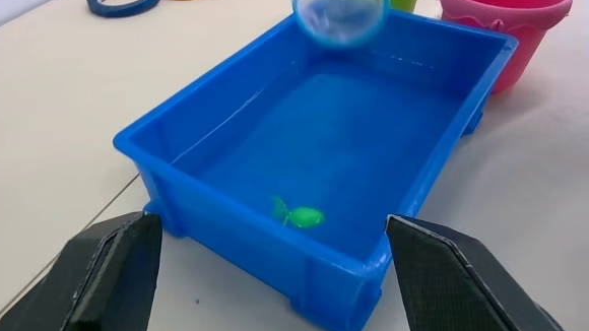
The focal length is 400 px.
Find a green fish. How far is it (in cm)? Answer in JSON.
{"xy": [303, 218], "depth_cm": 26.3}
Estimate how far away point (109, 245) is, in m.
0.070
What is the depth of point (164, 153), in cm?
26.7
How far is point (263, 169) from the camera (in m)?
0.306
